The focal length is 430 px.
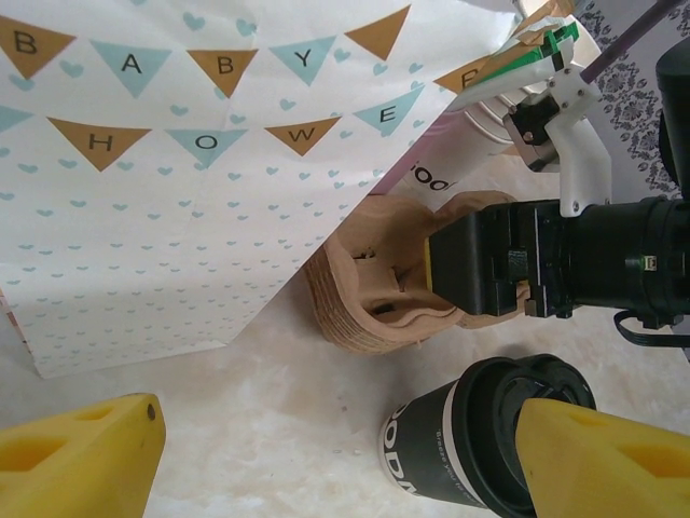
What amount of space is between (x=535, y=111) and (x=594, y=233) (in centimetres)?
7.3

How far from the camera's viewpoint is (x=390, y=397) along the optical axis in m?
0.341

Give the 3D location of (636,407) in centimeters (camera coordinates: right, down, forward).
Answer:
(33.7, 16.3, 47.2)

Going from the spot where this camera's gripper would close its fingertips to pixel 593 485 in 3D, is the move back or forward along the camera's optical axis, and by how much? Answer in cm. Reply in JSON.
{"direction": "back", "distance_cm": 2.6}

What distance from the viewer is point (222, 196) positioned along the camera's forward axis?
12.3cm

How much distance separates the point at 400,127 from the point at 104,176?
0.076 m

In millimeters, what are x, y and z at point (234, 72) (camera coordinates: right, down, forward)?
(-20, -37, 82)

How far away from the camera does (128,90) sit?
0.080 metres

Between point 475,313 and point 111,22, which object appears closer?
point 111,22

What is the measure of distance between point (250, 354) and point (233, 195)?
0.205 m

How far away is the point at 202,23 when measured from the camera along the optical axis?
0.071m

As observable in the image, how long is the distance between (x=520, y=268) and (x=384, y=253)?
122mm

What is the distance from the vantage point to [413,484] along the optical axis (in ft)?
0.929

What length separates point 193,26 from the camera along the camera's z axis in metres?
0.072

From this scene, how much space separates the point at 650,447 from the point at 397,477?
255 millimetres

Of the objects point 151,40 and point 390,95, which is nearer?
point 151,40

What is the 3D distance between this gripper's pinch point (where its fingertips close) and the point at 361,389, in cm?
24.9

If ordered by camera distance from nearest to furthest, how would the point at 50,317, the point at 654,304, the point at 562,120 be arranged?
1. the point at 50,317
2. the point at 654,304
3. the point at 562,120

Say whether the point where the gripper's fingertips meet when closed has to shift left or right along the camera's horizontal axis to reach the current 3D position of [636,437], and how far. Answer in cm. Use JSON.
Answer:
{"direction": "right", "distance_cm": 5.0}

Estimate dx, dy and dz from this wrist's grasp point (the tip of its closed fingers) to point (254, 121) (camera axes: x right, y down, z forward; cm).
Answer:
(-2.0, -6.6, 0.3)

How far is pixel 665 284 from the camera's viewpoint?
0.192 metres

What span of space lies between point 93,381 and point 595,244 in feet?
0.969

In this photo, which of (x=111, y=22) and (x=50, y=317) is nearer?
(x=111, y=22)

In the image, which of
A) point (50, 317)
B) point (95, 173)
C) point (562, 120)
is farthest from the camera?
point (562, 120)

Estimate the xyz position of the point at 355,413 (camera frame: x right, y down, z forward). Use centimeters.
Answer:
(1.3, 11.5, 32.2)

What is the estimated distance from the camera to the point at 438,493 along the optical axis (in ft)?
0.870

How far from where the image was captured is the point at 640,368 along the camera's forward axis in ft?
1.667
